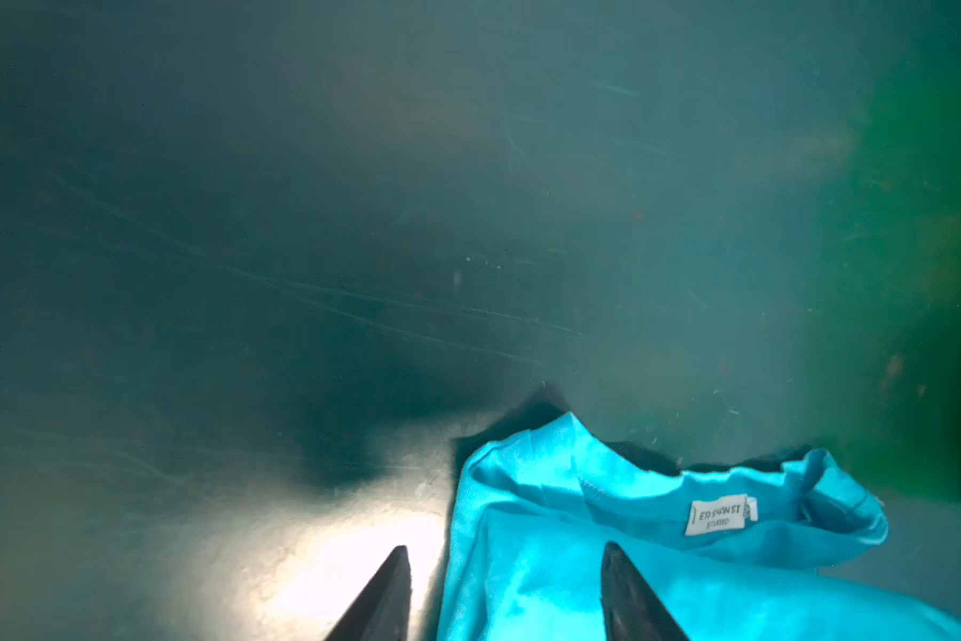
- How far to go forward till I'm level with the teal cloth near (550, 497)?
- Approx. 1.1 inches.
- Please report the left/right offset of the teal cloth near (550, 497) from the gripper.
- 0.6 inches right.
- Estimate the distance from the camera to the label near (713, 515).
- Approx. 6.6 inches.
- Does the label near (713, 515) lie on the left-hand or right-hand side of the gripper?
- Right.
